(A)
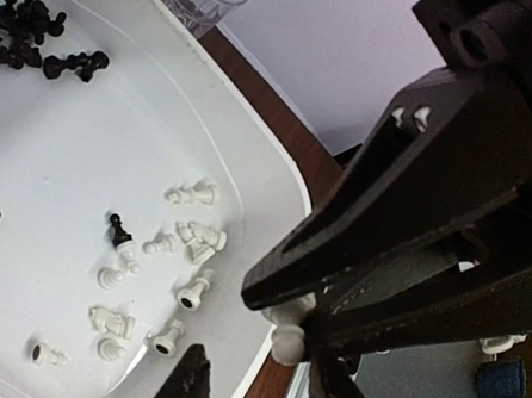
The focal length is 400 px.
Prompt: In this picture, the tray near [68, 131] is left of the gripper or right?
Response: left

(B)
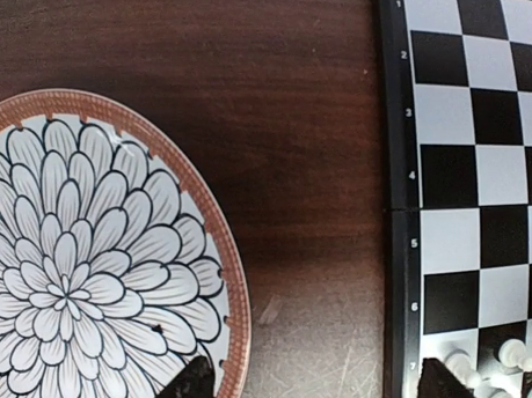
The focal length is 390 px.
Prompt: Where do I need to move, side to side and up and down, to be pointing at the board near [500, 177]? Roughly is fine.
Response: right by 97 mm, up by 8 mm

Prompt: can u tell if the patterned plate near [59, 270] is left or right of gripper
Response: left

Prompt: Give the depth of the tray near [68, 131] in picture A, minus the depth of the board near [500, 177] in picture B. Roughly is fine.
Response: 101 mm

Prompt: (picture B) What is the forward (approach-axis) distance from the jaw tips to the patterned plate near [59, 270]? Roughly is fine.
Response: ~75 mm

